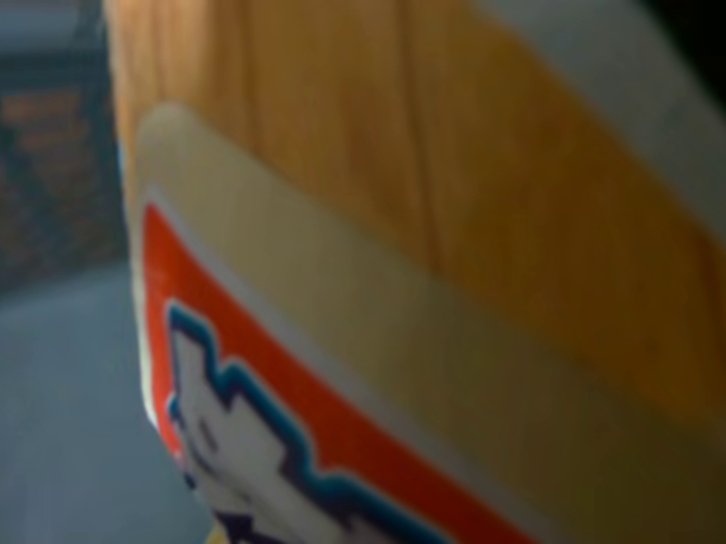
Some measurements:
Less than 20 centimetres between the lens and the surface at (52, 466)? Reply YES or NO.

NO

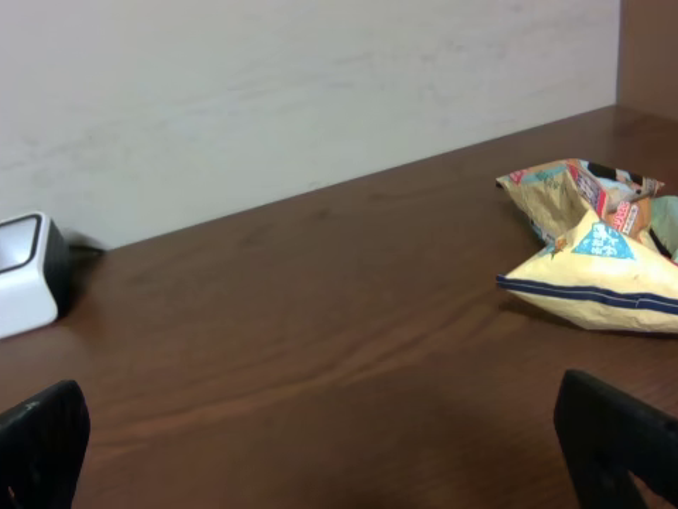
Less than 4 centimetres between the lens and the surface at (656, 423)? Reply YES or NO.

NO

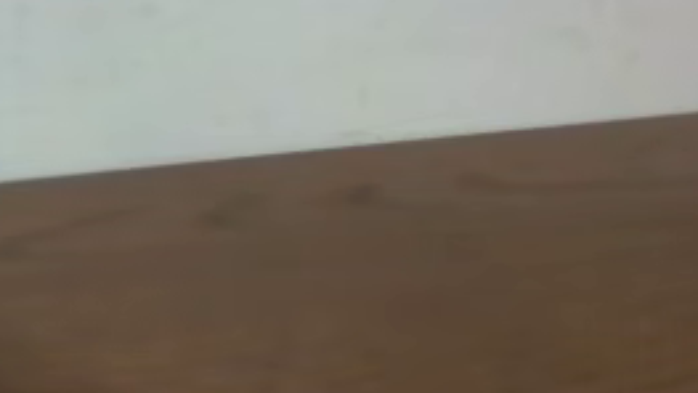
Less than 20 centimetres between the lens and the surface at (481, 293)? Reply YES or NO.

NO

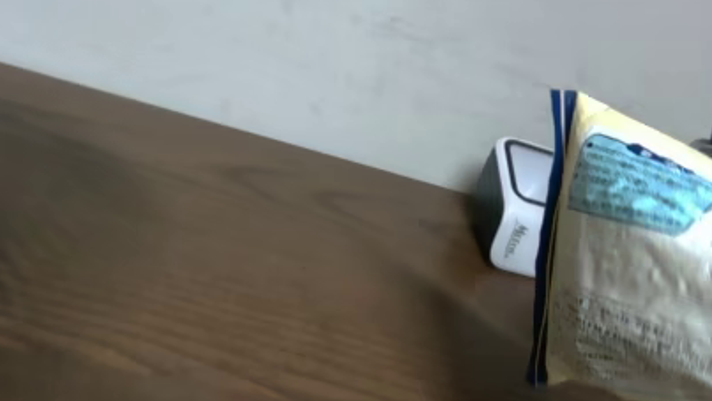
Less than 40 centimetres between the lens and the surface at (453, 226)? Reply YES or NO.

NO

